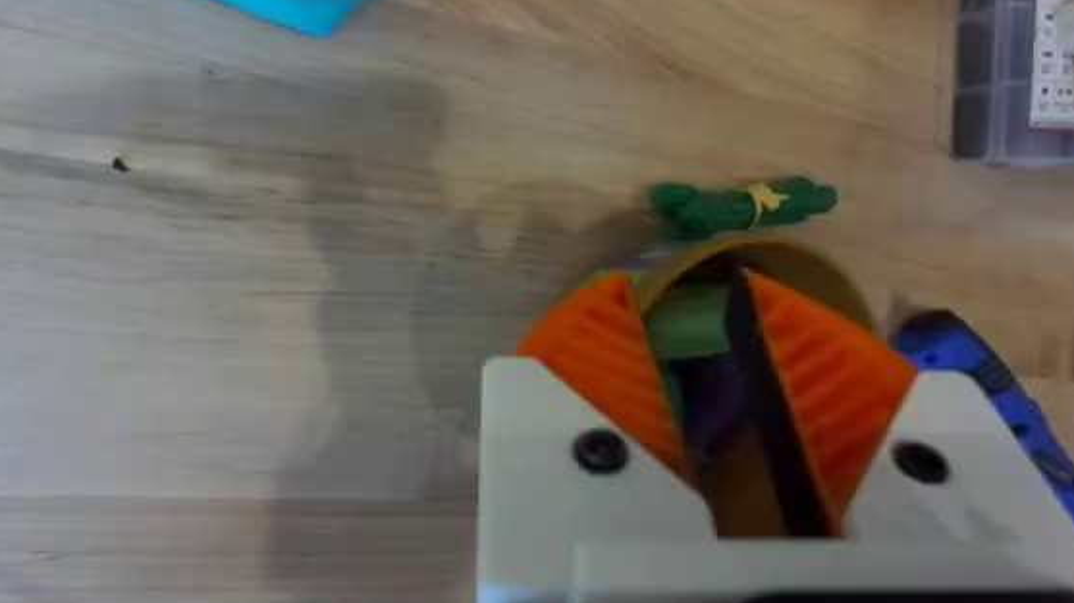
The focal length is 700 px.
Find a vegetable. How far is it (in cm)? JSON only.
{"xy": [739, 201], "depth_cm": 36.0}
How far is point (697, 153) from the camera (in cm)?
36.9
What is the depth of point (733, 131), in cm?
37.6
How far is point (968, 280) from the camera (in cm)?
45.1
